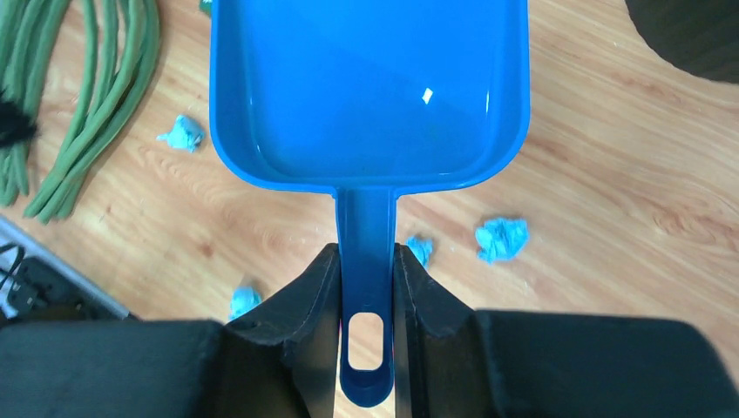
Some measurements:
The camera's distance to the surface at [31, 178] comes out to 44 cm.
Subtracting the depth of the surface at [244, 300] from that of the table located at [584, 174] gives -5 cm.
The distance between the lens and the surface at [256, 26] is 15 cm.
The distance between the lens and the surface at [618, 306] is 31 cm.
